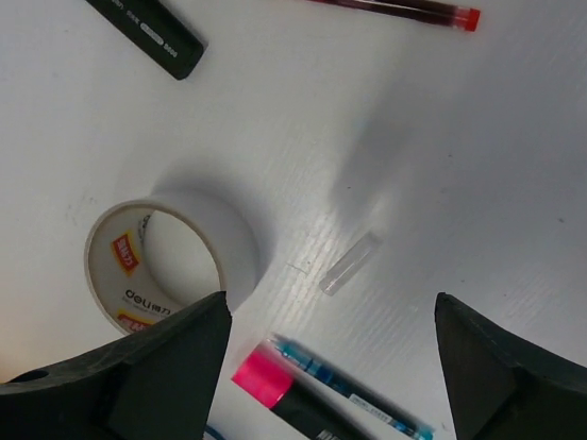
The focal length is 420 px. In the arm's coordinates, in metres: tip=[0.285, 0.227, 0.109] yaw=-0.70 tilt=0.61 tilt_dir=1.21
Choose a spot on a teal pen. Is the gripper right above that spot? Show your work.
Teal pen: at (313, 366)
Where the gripper would land: (377, 237)
Gap right in the image ≈ -0.038 m
Gap up in the image ≈ -0.084 m
Image right, in the arm's axes = (cos(yaw), sin(yaw)) = (cos(-0.70), sin(-0.70)) = (0.765, -0.644)
Image up, in the arm's axes = (-sin(yaw), cos(yaw)) = (0.644, 0.765)
Move = gap right * image right + gap up * image up = -0.038 * (0.765, -0.644) + (-0.084) * (0.644, 0.765) = (-0.083, -0.040) m
New position = tip + move = (0.285, 0.227) + (-0.083, -0.040) = (0.202, 0.187) m
Distance to move = sqrt((-0.083)^2 + (-0.040)^2) = 0.092 m
Lined up (within 0.02 m)? 0.092 >= 0.02, so no
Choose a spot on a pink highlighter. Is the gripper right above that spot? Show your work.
Pink highlighter: at (264, 376)
Where the gripper would land: (377, 237)
Gap right in the image ≈ -0.068 m
Gap up in the image ≈ -0.090 m
Image right, in the arm's axes = (cos(yaw), sin(yaw)) = (cos(-0.70), sin(-0.70)) = (0.765, -0.644)
Image up, in the arm's axes = (-sin(yaw), cos(yaw)) = (0.644, 0.765)
Move = gap right * image right + gap up * image up = -0.068 * (0.765, -0.644) + (-0.090) * (0.644, 0.765) = (-0.110, -0.025) m
New position = tip + move = (0.285, 0.227) + (-0.110, -0.025) = (0.175, 0.202) m
Distance to move = sqrt((-0.110)^2 + (-0.025)^2) = 0.113 m
Lined up (within 0.02 m)? 0.113 >= 0.02, so no
